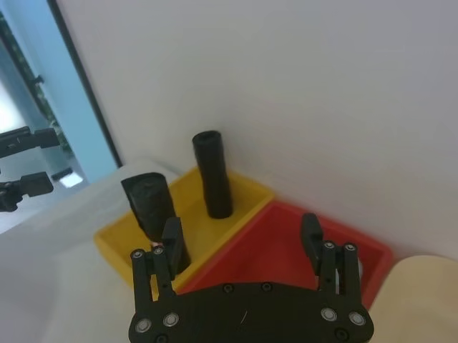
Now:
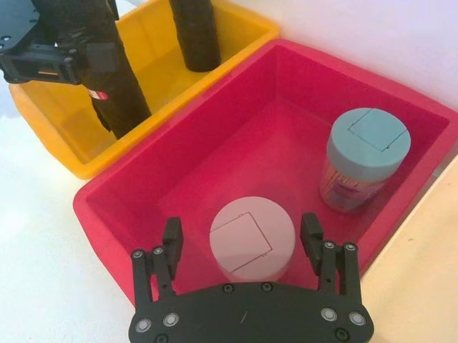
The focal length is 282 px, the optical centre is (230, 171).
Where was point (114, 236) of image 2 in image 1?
out of view
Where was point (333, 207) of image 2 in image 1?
hidden
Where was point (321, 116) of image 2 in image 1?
hidden
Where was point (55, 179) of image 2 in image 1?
[115, 306]
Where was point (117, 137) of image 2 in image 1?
hidden
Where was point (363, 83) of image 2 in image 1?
[330, 231]
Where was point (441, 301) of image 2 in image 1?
out of view
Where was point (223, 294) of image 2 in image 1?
on the gripper
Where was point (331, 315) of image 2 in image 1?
on the gripper
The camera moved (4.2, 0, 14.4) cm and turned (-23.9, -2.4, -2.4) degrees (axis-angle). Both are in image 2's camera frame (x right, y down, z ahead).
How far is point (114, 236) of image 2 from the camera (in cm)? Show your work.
In image 1: out of view, so can't triangulate
Estimated depth: about 18.7 cm
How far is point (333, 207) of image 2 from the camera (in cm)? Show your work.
In image 1: hidden, so can't triangulate
Estimated depth: about 23.7 cm
